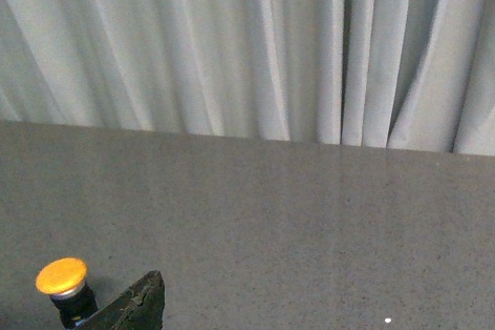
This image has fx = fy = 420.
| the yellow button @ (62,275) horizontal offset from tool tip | Left 20.6 cm |
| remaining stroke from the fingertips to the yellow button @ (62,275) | 18.3 cm |
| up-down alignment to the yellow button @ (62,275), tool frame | Down 16.0 cm |
